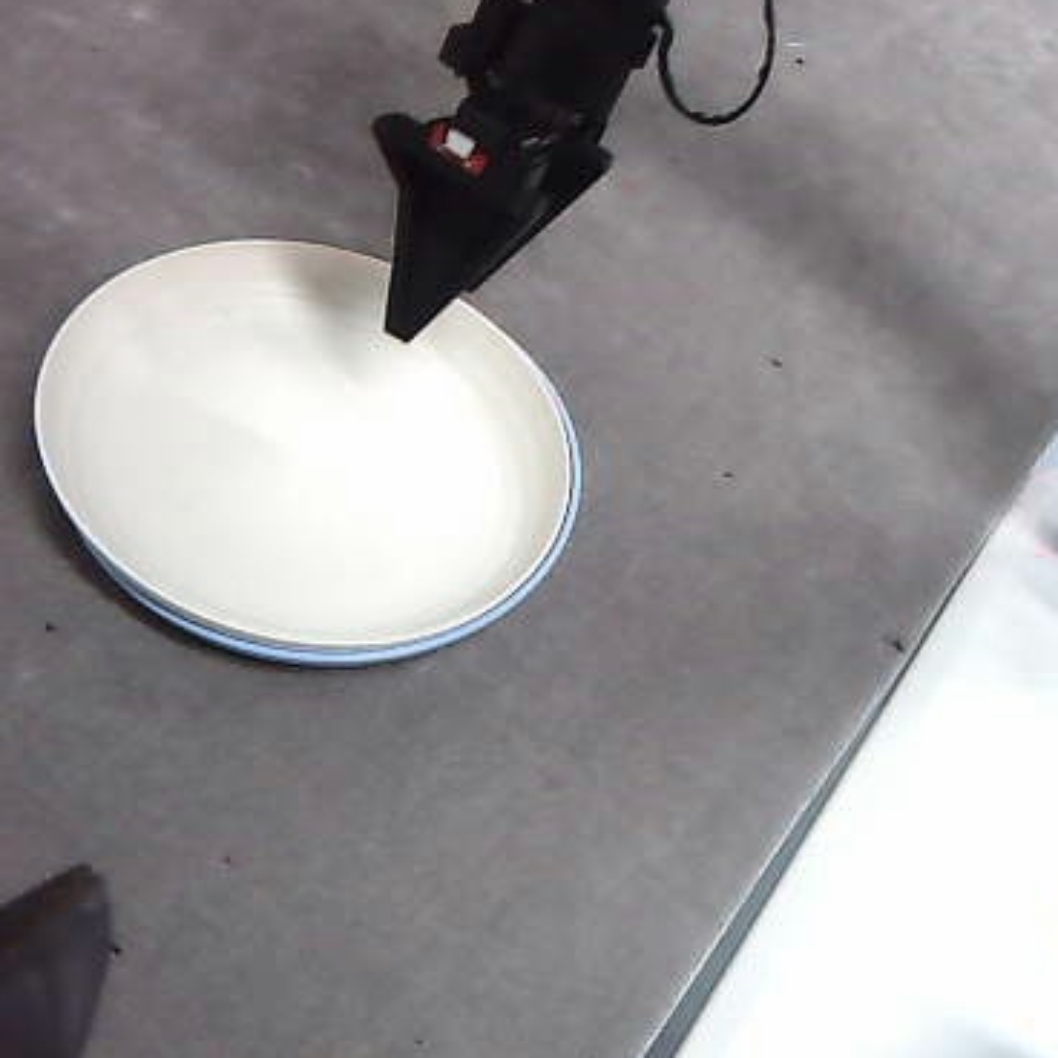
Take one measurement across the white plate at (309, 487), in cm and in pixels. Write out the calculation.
True size ≈ 21.3 cm
Opposite edges: (57, 332), (540, 573)
Size in the image = √((540 − 57)² + (573 − 332)²) = 540 px
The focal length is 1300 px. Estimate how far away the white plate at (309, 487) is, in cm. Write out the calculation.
Distance from the camera = focal length × true size / size in the image = 1300 × 21.3 / 540 = 51.3 cm
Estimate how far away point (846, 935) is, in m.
0.471
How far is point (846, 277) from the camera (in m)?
0.692
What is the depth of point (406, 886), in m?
0.445
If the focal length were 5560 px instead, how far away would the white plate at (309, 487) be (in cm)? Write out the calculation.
Distance from the camera = focal length × true size / size in the image = 5560 × 21.3 / 540 = 219.3 cm
